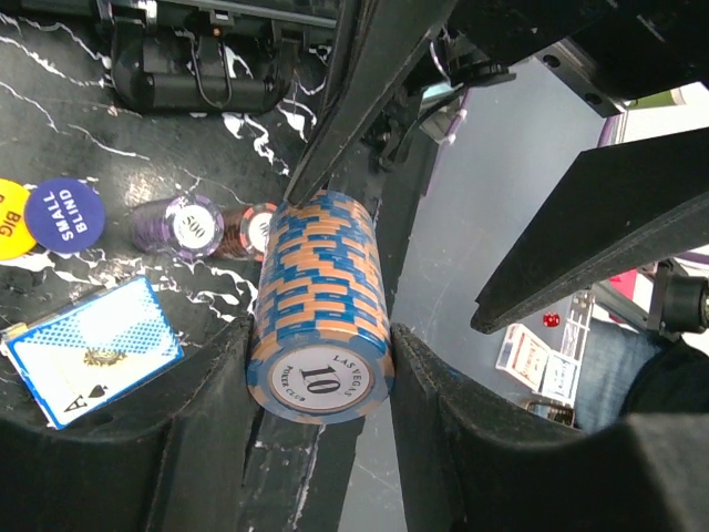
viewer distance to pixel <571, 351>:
77.4 cm
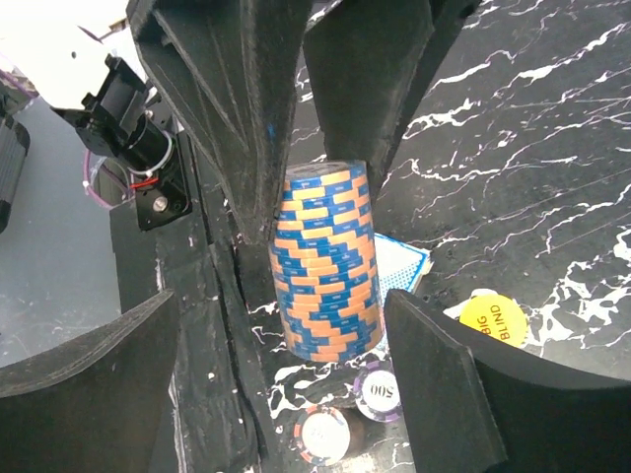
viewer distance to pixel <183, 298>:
44.9 cm
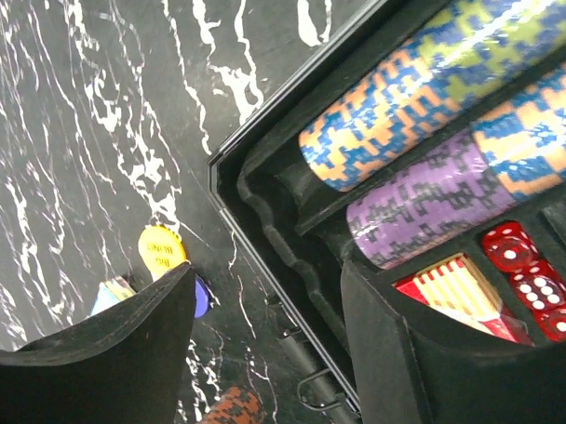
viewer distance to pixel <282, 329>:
27.2 cm
